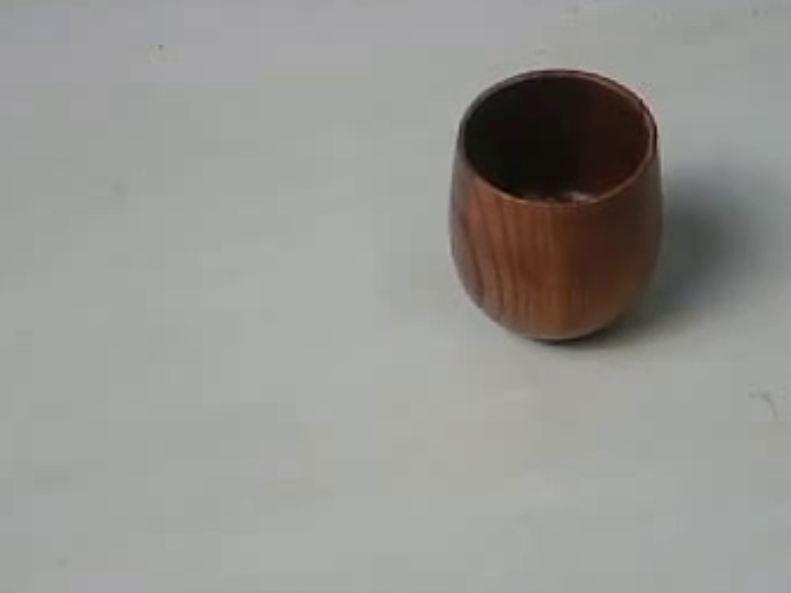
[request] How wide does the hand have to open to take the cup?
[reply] 2.8 inches
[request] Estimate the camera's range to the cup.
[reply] 14.2 inches
